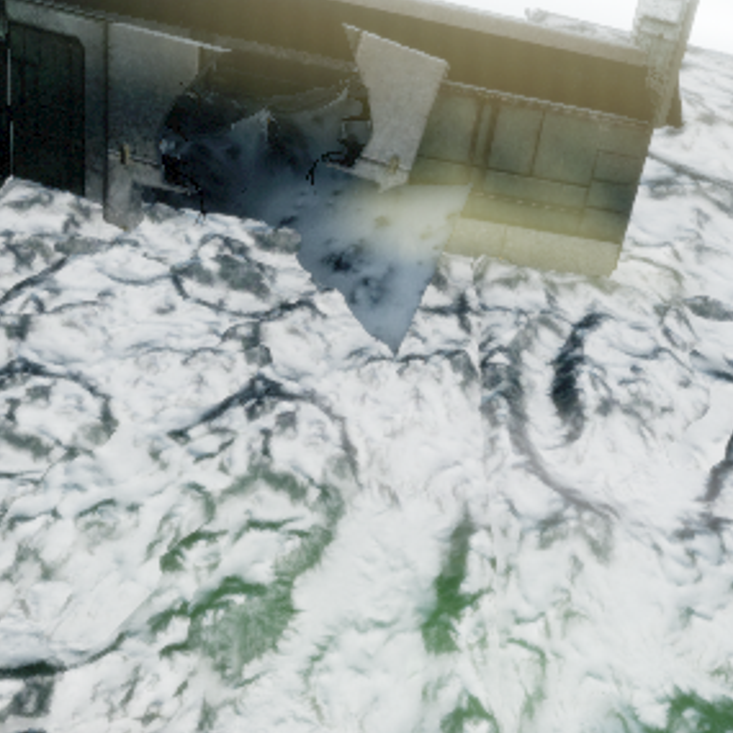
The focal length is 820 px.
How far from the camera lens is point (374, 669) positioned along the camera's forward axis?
6.80 meters

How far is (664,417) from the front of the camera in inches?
383

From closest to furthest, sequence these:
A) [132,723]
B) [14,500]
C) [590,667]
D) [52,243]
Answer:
[132,723]
[590,667]
[14,500]
[52,243]

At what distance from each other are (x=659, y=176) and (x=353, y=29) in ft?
26.2

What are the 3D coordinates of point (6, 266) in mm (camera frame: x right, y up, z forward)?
(-4087, 1206, 10611)

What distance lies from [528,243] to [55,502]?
752 cm

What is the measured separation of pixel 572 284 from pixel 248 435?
588cm

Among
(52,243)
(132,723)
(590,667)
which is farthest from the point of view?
(52,243)

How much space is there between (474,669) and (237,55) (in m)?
12.2

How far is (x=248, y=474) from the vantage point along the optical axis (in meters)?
8.17

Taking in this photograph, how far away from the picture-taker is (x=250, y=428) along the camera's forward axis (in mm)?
8557

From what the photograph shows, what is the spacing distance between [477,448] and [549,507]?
3.75 ft

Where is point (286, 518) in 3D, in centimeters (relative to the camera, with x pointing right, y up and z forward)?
(-66, -138, 790)

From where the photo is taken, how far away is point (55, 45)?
1144 cm

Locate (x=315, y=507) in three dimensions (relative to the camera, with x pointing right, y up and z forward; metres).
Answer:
(-0.42, -1.31, 8.01)

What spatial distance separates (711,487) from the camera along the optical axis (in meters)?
8.87

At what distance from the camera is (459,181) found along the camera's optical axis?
11993 millimetres

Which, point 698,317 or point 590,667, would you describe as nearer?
point 590,667

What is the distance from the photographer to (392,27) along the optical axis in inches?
469

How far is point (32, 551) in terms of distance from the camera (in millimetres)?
7353

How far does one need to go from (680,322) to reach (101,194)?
27.2 feet

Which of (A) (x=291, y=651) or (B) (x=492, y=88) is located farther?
(B) (x=492, y=88)
